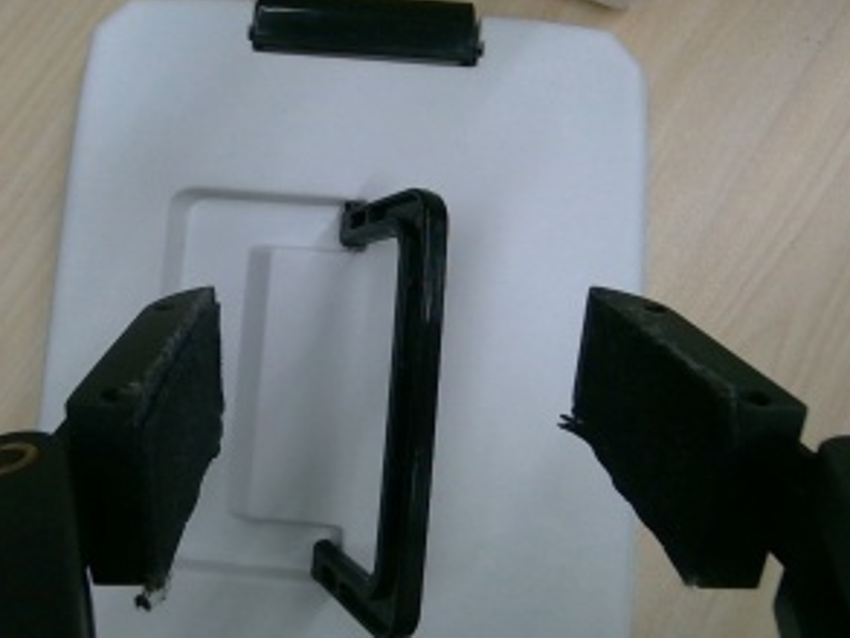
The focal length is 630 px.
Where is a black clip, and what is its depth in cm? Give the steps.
Position in the image: (364, 24)
Edges: (254, 19), (480, 35)
Apparent size = √((480 - 254)² + (35 - 19)²) = 227 px
Physical size ≈ 6.9 cm
Depth = focal length × physical size / apparent size = 630 × 6.9 / 227 = 19.1 cm
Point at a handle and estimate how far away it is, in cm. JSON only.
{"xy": [407, 390], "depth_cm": 14.5}
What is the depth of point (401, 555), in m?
0.14
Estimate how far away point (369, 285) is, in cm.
18.8
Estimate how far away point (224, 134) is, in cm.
19.2
